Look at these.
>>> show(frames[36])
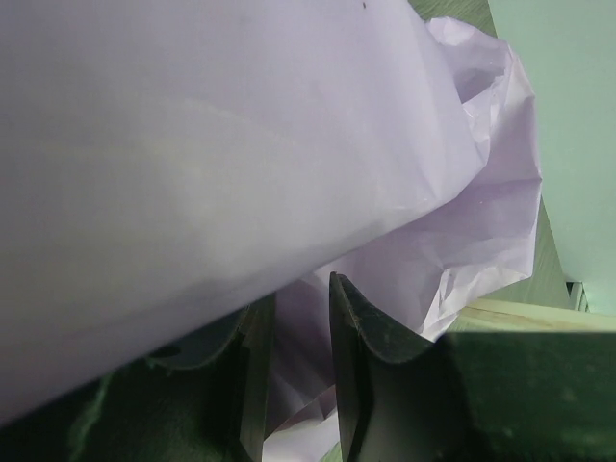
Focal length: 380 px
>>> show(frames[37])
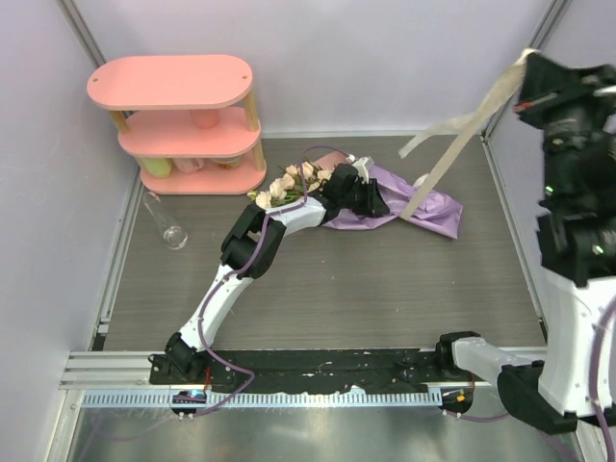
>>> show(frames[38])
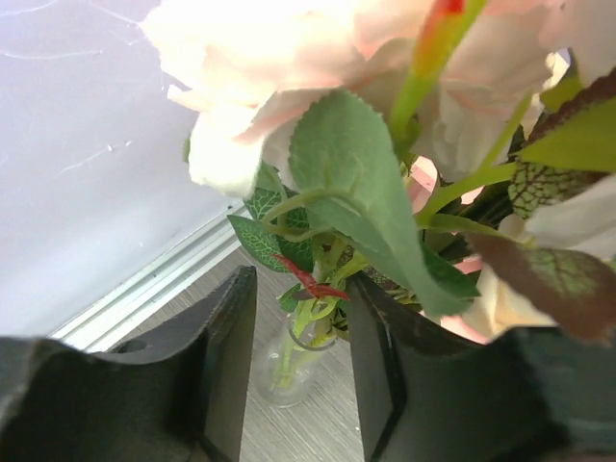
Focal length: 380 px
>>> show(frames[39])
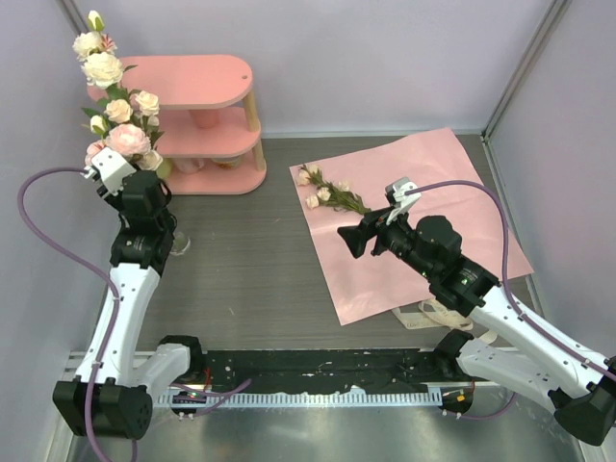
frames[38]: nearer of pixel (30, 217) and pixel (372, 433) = pixel (372, 433)
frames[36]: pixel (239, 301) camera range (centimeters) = 9.8
